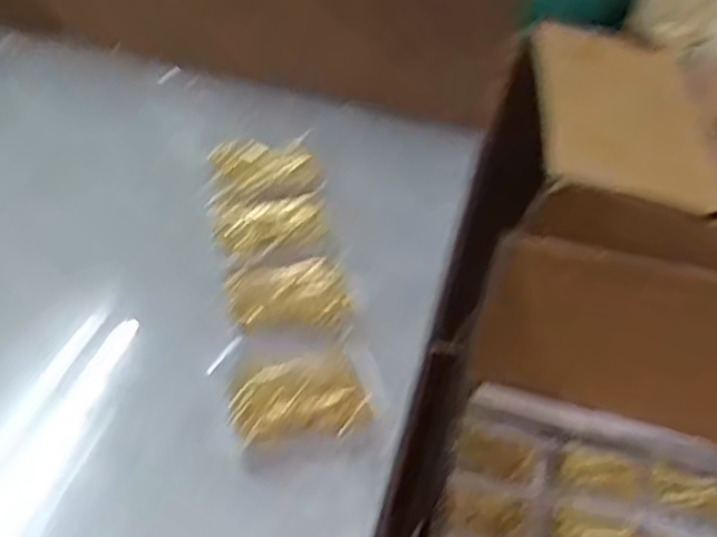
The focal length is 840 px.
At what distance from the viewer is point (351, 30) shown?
736mm

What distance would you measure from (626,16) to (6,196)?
1.528m

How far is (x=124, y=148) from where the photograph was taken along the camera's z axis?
58.9 cm

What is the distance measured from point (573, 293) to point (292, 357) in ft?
1.091

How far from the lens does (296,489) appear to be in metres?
0.405

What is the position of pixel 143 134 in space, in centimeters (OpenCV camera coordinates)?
(-15.7, -9.8, 60.6)

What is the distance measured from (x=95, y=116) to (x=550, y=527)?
0.495 metres

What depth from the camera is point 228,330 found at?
466 millimetres

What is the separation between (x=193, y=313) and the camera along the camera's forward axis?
1.565 feet

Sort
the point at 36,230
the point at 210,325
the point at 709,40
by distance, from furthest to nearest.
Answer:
the point at 709,40 > the point at 36,230 > the point at 210,325

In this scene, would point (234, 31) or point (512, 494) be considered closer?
point (512, 494)

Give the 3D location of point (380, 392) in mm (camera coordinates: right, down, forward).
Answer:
(12, 66, 447)

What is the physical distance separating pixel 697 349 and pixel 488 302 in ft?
0.564

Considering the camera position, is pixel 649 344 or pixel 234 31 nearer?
pixel 649 344

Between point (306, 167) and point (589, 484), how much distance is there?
1.327 feet

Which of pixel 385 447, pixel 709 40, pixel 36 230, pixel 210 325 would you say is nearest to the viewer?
pixel 385 447

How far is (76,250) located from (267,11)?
353 millimetres

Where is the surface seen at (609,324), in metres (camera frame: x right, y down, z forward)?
(0.208, 0.047, 0.719)

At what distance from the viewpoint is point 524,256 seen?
2.272ft

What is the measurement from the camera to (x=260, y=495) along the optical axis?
400mm

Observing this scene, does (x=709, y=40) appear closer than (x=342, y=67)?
No

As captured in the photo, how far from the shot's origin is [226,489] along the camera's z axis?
39.7 cm

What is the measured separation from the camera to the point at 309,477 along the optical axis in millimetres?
410
